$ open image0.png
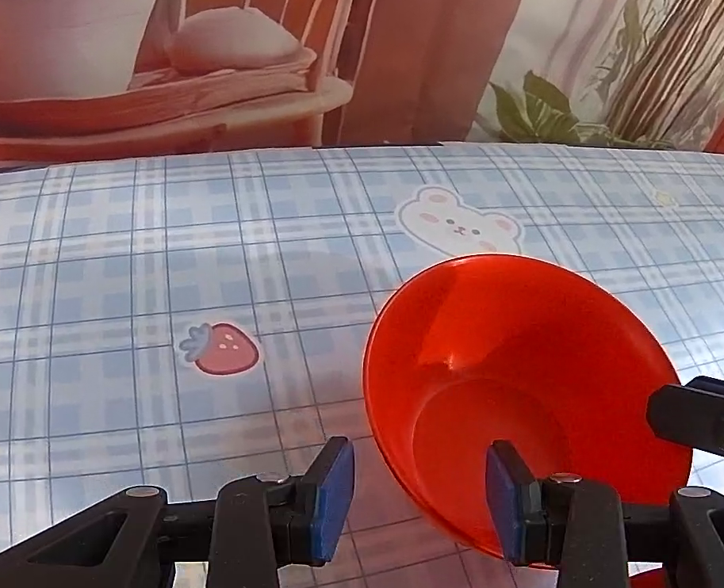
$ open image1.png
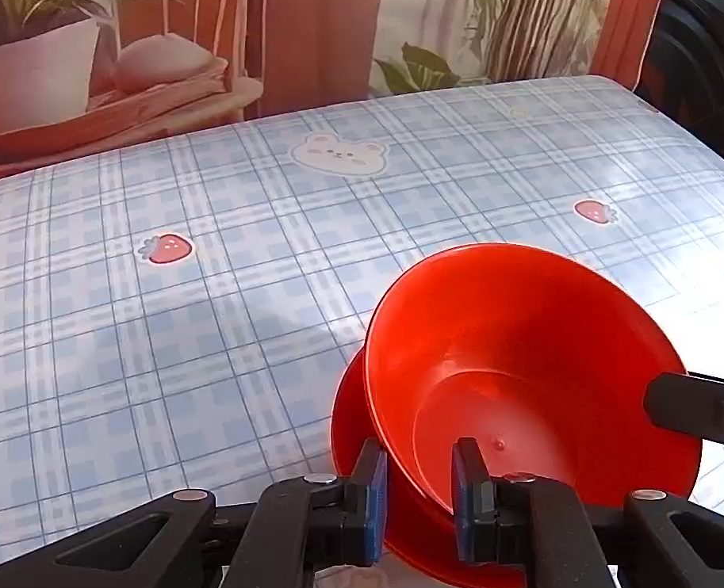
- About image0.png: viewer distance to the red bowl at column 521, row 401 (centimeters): 22.1
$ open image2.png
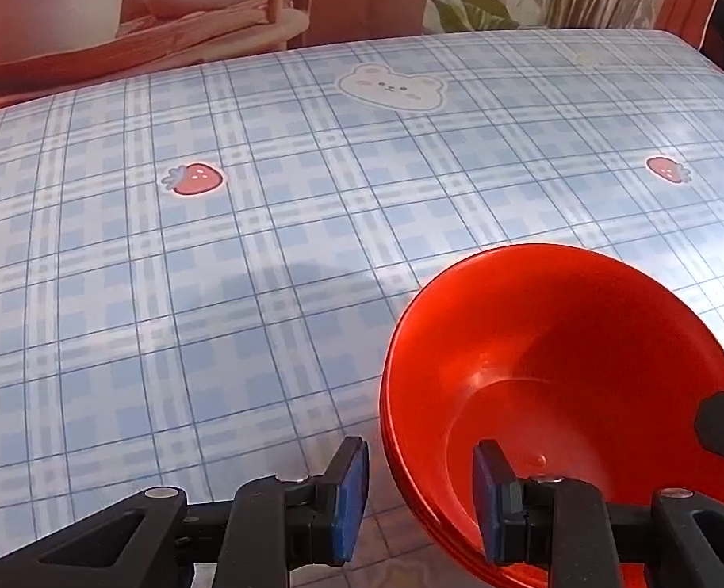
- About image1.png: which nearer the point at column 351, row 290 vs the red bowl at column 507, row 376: red bowl at column 507, row 376
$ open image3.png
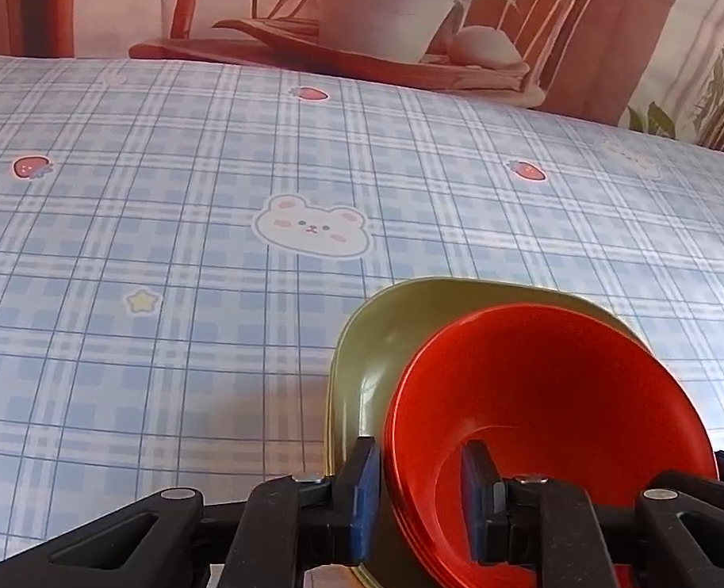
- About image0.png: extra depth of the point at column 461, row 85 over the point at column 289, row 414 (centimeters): 24.3
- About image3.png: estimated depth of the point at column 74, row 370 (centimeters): 24.4
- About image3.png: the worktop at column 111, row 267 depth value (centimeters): 29.2
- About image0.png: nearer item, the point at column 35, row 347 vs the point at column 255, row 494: point at column 255, row 494
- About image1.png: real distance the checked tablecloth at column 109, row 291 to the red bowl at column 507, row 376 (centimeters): 21.1
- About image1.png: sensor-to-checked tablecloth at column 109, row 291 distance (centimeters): 30.0
